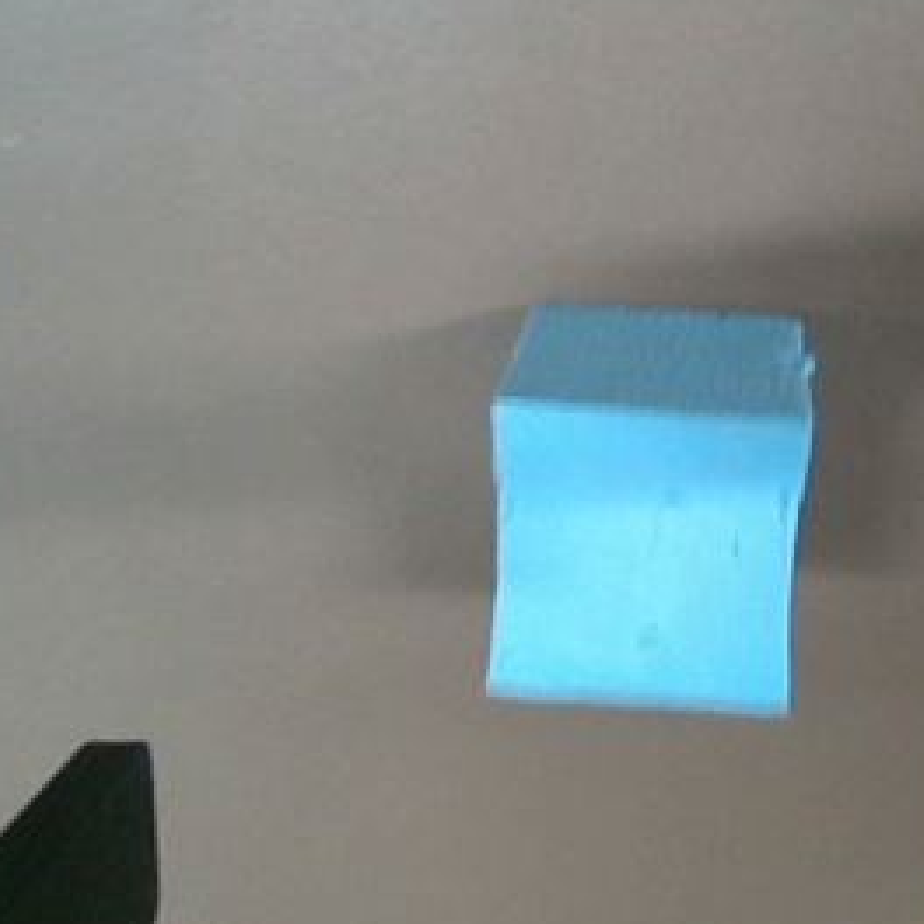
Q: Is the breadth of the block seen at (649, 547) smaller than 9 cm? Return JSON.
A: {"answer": true}
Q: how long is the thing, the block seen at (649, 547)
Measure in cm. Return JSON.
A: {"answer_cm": 8.0}
